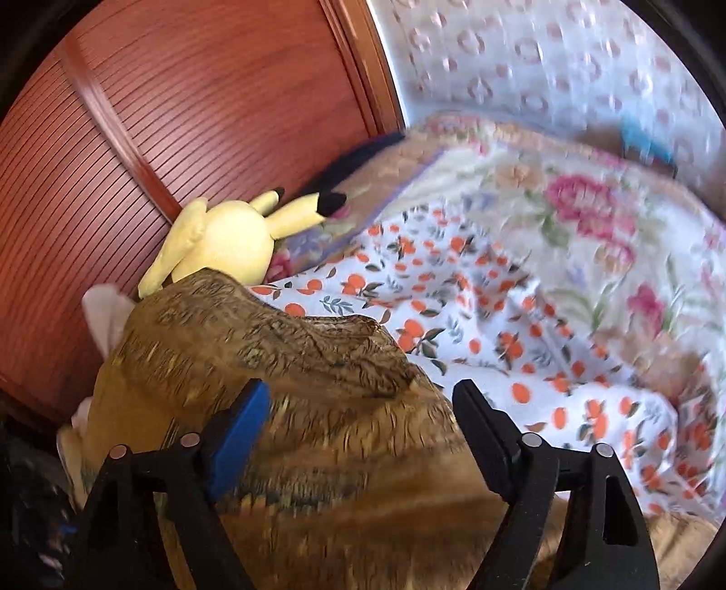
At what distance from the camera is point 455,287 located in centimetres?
40.8

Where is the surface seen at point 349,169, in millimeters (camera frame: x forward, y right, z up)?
(644, -28, 351)

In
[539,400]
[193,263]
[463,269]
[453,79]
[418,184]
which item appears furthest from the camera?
[453,79]

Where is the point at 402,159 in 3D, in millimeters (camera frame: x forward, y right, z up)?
(623, 105, 371)

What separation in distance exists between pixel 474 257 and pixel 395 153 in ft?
1.23

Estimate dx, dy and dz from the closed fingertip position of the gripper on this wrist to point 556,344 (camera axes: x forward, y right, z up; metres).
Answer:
(0.198, 0.280, -0.015)

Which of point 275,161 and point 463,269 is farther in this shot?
point 275,161

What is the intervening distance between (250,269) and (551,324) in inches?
19.14

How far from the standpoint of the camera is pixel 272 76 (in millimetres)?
477

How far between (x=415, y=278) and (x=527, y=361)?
218 millimetres

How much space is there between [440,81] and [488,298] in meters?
1.61

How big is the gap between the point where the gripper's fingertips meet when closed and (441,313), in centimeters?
24.5

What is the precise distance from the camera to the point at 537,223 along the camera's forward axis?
1.592ft

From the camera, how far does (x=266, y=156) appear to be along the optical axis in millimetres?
590

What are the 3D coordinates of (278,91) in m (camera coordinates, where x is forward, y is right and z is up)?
(0.514, -0.203, 0.533)

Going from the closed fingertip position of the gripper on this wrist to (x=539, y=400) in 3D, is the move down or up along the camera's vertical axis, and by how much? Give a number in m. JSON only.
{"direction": "down", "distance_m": 0.052}

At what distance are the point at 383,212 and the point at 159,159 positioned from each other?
48.4cm

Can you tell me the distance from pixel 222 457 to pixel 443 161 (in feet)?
2.38

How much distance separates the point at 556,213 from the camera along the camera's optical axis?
485 millimetres

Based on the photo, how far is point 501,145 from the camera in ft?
2.15

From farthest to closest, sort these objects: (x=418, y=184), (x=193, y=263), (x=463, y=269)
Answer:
(x=418, y=184), (x=463, y=269), (x=193, y=263)

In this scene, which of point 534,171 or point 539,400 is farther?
point 534,171

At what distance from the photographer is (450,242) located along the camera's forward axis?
0.49 m

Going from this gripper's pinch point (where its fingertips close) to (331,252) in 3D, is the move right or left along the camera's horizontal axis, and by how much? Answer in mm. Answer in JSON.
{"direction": "left", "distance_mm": 52}

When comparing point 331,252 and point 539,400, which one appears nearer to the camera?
point 539,400

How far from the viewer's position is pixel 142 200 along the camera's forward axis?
0.43 meters

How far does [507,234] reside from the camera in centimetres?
48.7
